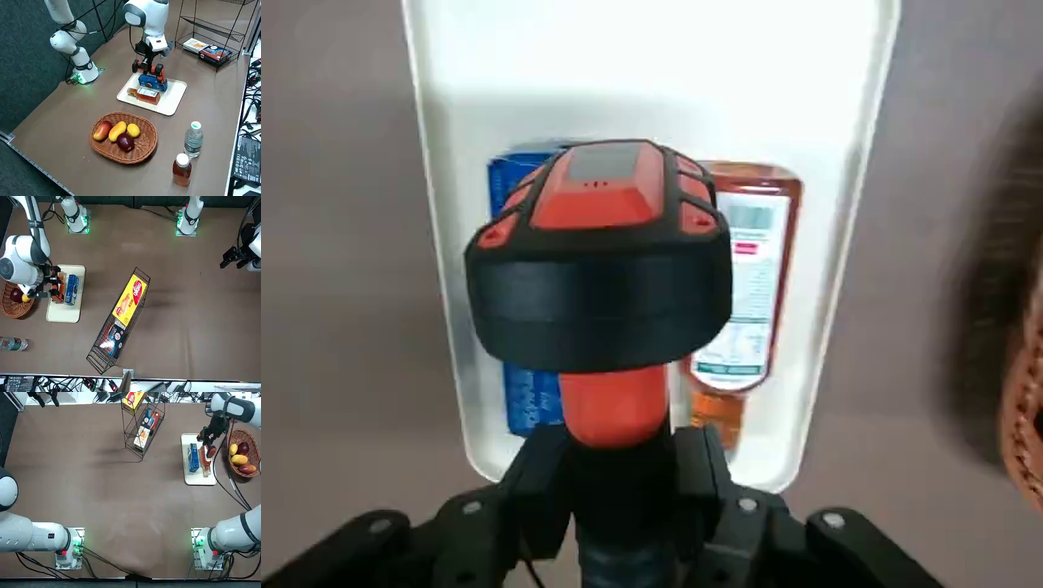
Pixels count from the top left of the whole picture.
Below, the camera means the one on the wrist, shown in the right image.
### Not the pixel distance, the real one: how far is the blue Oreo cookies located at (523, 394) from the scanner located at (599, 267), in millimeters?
The Euclidean distance from the blue Oreo cookies located at (523, 394) to the scanner located at (599, 267) measures 232mm.

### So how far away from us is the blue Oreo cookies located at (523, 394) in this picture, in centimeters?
In camera coordinates, the blue Oreo cookies located at (523, 394) has a depth of 29.4cm.

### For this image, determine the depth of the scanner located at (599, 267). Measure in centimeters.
Seen from the camera, the scanner located at (599, 267) lies at a depth of 8.4cm.

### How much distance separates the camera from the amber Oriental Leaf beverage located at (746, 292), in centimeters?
From the viewpoint of this photo, the amber Oriental Leaf beverage located at (746, 292) is 26.0cm away.

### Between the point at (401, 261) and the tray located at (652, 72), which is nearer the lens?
Depth-wise, of the tray located at (652, 72) and the point at (401, 261), the nearer is the tray located at (652, 72).

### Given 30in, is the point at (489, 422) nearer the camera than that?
yes

